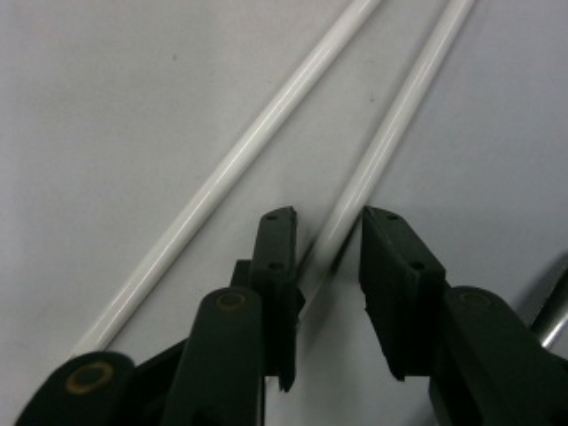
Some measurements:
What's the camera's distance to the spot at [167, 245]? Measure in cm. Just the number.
11.4
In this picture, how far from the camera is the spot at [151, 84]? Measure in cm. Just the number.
11.1
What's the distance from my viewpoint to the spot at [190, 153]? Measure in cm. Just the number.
11.1
